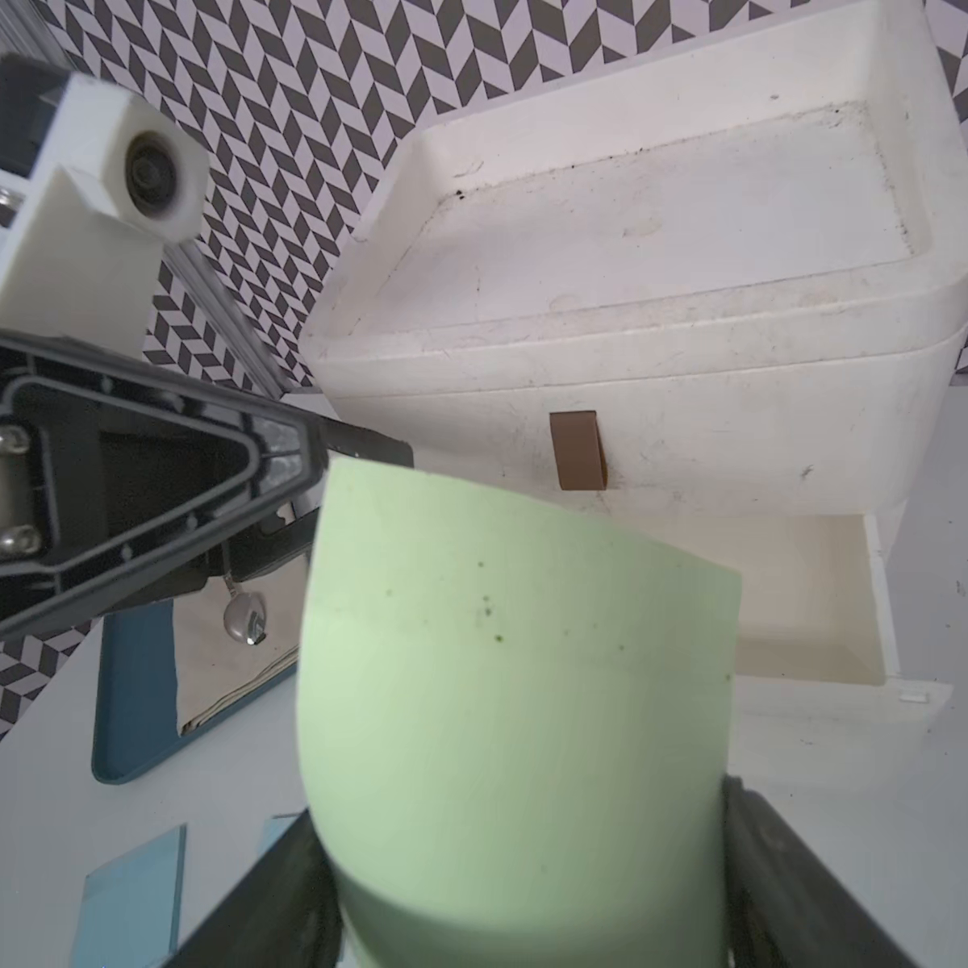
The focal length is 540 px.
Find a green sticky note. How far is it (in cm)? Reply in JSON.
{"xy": [515, 655], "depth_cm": 6.2}
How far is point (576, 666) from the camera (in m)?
0.063
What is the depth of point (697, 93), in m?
0.281
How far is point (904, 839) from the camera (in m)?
0.274
